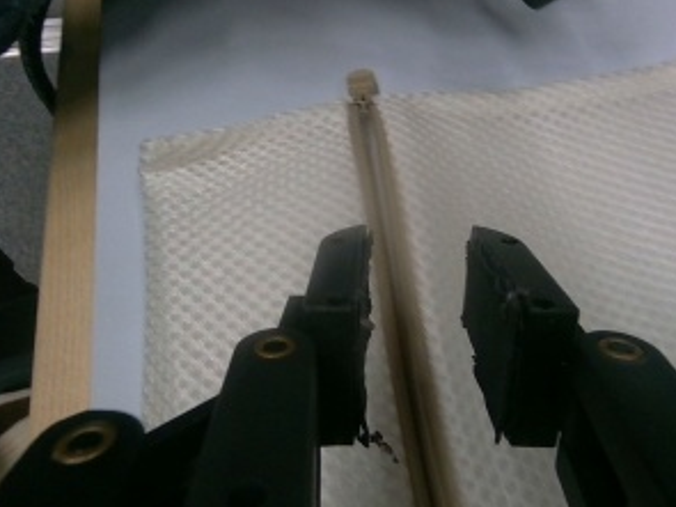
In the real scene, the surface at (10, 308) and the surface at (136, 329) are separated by 0.16 metres, point to point.
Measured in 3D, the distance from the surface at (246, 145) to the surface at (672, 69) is 0.16 metres.
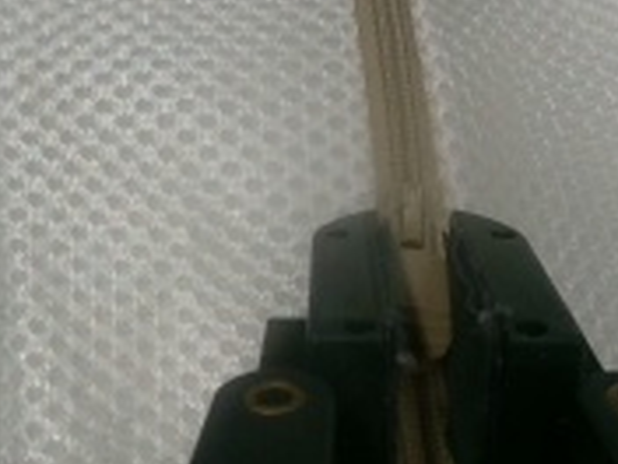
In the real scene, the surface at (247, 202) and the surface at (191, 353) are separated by 0.03 metres, point to point.
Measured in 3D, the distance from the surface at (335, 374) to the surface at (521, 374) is 0.02 metres.
